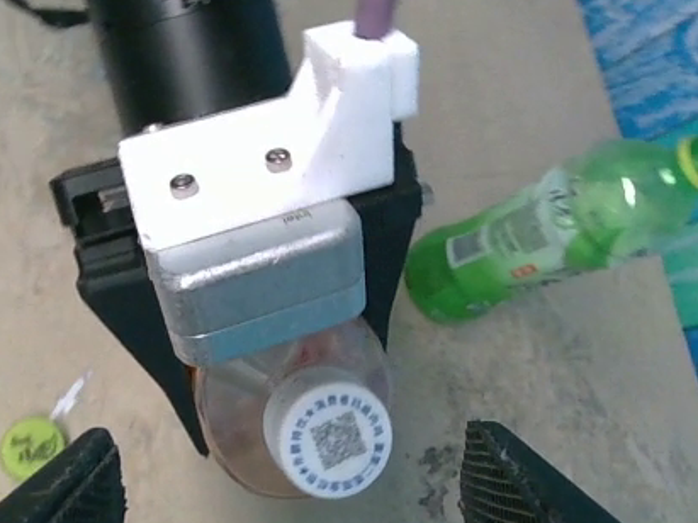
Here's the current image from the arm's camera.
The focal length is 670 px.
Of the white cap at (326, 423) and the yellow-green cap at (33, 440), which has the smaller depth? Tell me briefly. The white cap, by the look of it.
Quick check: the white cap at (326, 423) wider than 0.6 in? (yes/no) Yes
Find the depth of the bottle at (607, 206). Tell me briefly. 13.4 in.
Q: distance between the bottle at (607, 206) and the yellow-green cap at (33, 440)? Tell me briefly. Roughly 12.3 in in a straight line.
